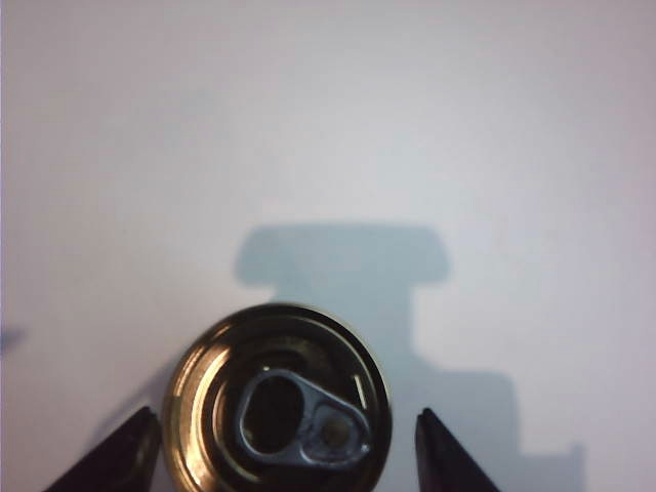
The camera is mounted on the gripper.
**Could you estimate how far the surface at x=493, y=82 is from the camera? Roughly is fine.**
9 inches.

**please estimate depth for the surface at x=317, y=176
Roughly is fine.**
8 inches.

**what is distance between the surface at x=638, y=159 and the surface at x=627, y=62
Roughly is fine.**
2 inches.

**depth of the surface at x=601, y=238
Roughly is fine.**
8 inches.

